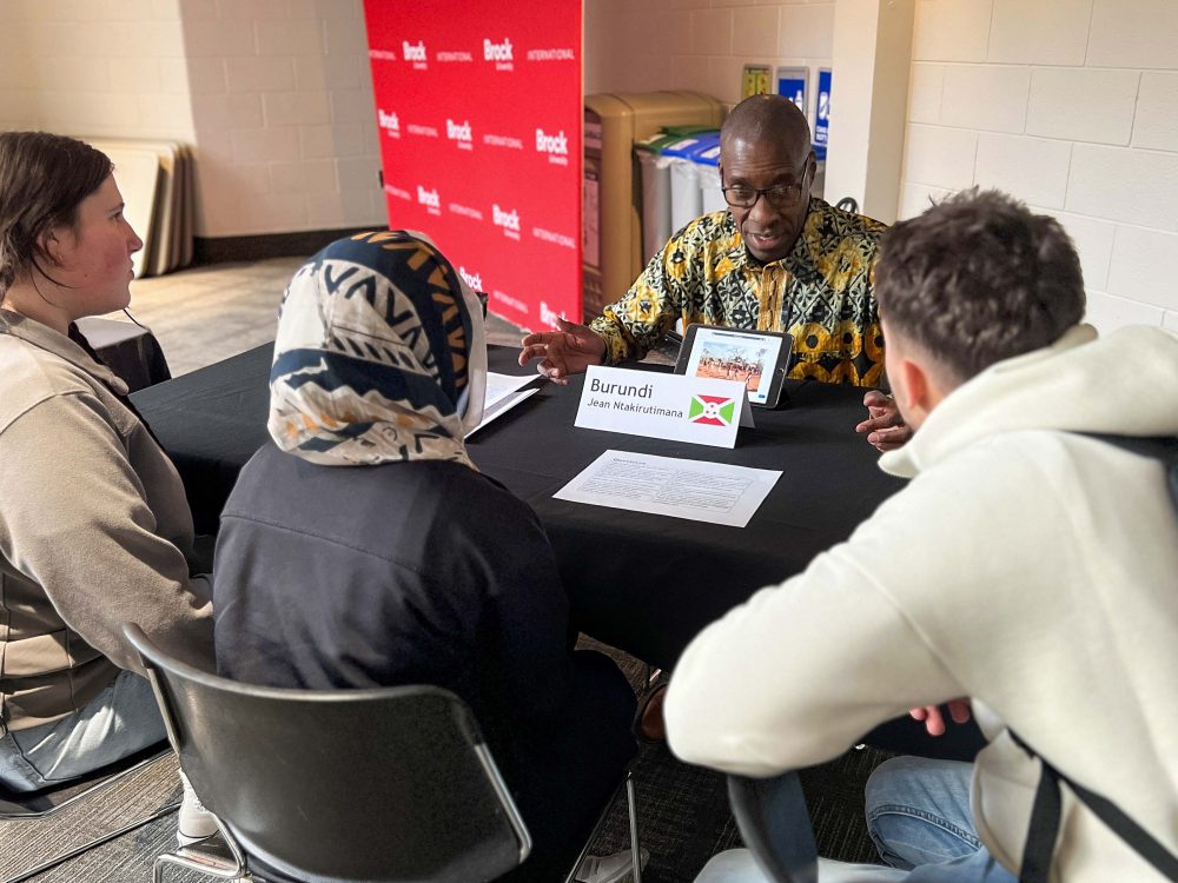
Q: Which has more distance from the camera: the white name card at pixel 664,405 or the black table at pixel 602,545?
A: The white name card.
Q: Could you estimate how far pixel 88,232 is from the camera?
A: 196 cm.
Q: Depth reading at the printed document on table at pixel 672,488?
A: 193 cm.
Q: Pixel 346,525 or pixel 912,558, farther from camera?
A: Pixel 346,525.
